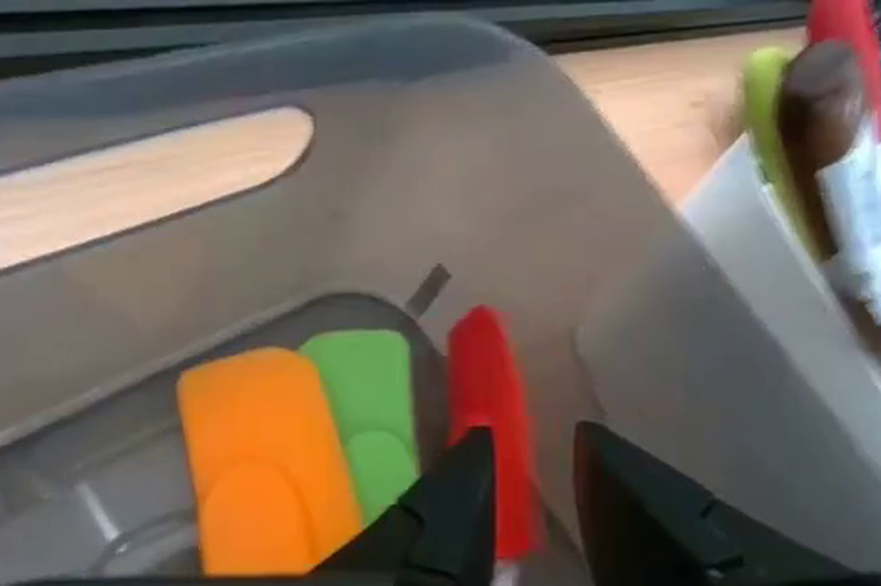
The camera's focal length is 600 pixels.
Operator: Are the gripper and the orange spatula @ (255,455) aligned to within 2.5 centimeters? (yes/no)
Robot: No
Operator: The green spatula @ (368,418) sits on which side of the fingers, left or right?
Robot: Left
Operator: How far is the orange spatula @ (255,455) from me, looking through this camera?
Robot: 12 centimeters
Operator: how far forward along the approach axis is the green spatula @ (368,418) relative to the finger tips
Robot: 2 centimeters
